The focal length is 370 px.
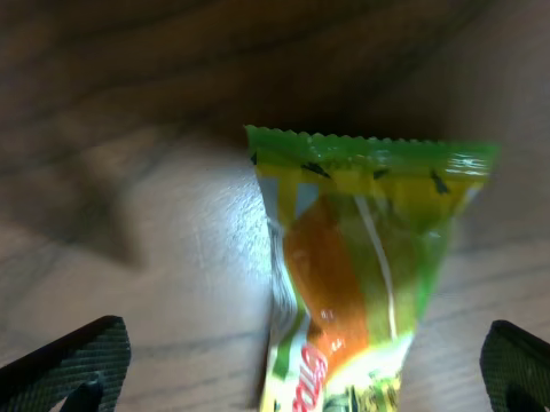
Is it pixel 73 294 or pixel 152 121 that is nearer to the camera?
pixel 152 121

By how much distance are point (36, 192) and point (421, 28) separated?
0.105 m

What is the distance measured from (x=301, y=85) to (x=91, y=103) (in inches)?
1.98

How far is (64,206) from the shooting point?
10.4 cm

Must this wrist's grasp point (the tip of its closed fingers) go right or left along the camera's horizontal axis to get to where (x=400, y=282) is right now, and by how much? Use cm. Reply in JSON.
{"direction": "right", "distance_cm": 2.4}

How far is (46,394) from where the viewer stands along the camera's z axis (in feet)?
0.232

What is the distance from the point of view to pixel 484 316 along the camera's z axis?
4.67 inches

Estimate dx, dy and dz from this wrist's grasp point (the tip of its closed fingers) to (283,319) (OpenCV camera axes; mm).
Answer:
(-4, -3, 5)

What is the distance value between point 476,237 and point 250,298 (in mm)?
71

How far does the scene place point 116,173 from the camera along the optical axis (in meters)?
0.099

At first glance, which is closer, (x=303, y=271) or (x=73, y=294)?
(x=303, y=271)

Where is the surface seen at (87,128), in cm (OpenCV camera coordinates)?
(-4.6, -1.9, 9.4)

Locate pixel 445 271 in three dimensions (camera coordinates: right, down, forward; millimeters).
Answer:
(53, 20, 111)

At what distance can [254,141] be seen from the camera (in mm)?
85

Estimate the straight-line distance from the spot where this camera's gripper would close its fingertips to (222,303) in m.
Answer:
0.032

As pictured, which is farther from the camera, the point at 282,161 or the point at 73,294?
the point at 73,294

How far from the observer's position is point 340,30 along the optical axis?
0.083 m

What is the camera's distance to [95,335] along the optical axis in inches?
3.37

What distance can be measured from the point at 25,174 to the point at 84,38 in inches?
1.53

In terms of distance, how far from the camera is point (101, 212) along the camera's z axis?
4.11 inches

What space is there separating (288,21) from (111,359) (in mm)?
90

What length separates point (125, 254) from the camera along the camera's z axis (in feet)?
0.361

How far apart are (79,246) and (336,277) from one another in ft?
0.240

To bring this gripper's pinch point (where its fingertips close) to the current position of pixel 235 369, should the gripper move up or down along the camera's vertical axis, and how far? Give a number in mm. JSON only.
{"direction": "down", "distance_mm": 23}

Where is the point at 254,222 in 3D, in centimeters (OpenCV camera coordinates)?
(-0.5, 0.5, 10.5)
